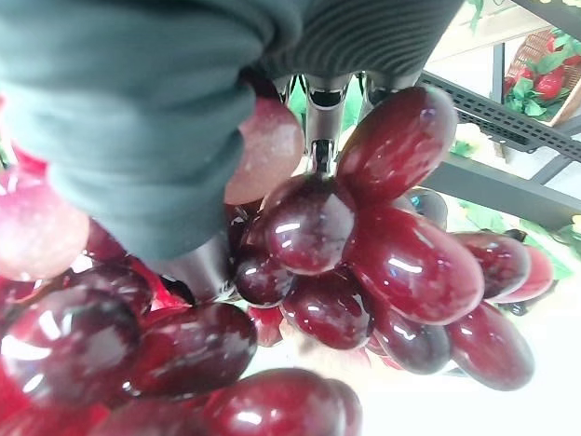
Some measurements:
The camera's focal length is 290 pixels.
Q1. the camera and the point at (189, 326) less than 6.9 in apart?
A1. Yes.

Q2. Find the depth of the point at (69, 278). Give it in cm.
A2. About 7.4 cm.

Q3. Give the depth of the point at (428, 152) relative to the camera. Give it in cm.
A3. About 7.9 cm.

